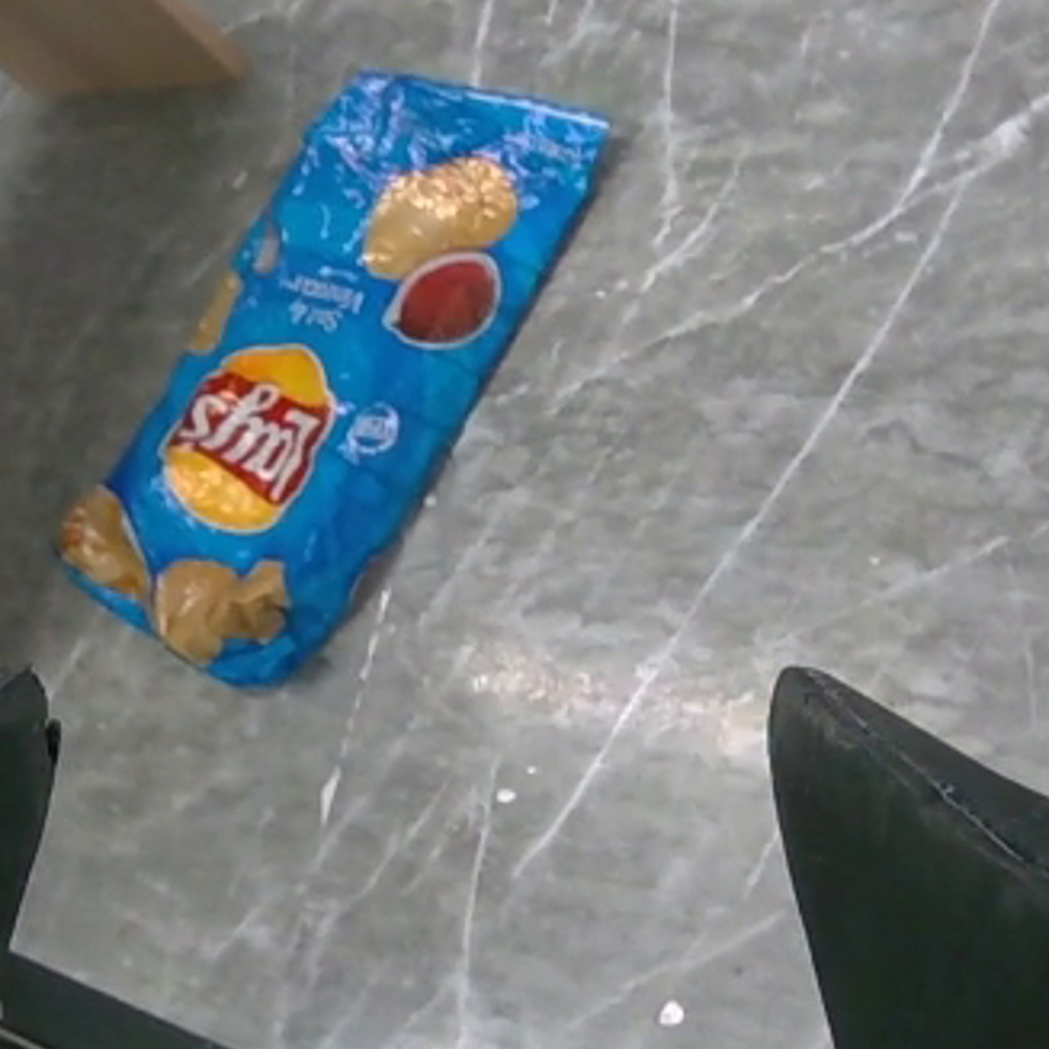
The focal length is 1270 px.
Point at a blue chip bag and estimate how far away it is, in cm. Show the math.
Position in the image: (380, 290)
Edges: (162, 639), (505, 93)
Size in the image = √((505 - 162)² + (639 - 93)²) = 645 px
Actual size ≈ 30.5 cm
Depth = focal length × actual size / size in the image = 1270 × 30.5 / 645 = 60.1 cm
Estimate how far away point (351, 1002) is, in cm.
52.1
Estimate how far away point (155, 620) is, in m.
0.60
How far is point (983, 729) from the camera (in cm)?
43.3
